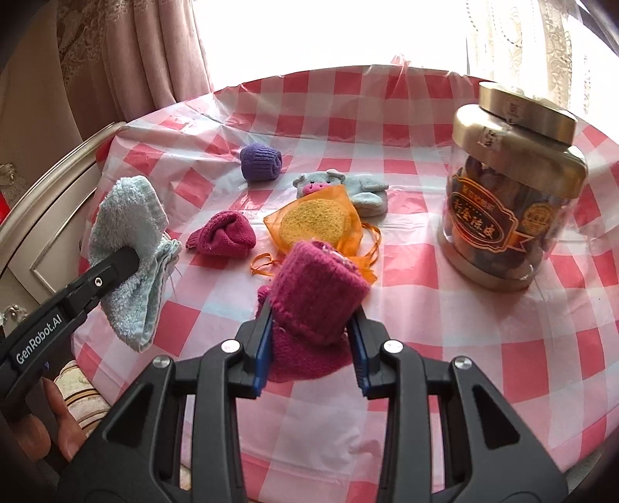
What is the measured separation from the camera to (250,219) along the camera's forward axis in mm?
314

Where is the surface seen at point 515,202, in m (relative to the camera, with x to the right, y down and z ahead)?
(0.143, -0.027, 0.121)

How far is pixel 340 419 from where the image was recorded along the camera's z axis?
0.129 meters

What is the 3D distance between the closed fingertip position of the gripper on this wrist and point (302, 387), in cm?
7.5

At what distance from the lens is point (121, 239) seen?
0.392 ft

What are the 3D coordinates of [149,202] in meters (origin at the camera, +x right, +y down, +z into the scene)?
(-0.107, -0.025, 0.128)

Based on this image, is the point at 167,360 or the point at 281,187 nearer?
the point at 167,360

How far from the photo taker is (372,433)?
0.117m

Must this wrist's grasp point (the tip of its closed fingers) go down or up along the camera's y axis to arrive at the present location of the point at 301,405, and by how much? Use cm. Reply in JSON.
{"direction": "down", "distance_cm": 8.1}

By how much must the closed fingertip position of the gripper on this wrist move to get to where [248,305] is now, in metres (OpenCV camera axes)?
(-0.062, 0.025, 0.084)

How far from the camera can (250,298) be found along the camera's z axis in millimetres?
219

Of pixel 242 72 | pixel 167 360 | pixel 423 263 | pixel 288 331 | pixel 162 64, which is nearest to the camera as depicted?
pixel 167 360

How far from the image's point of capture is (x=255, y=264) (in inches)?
9.86

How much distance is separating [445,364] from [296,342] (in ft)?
0.200

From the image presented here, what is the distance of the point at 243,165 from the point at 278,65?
12.42 inches

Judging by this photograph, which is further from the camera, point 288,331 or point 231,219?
point 231,219

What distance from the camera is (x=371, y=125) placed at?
0.434 metres

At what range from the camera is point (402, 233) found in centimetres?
25.1

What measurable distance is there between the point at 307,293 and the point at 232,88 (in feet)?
1.859

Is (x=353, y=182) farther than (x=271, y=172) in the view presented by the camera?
No

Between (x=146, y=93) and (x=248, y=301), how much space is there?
0.471 metres

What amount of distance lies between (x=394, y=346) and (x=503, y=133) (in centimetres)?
15.0

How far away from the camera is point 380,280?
0.212m

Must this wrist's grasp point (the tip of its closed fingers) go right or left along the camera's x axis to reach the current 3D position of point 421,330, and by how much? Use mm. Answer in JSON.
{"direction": "right", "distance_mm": 87}

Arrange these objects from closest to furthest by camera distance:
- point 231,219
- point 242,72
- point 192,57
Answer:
point 231,219, point 192,57, point 242,72

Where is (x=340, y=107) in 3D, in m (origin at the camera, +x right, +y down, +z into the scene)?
(0.057, -0.274, 0.433)

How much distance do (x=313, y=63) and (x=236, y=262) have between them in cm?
48.5
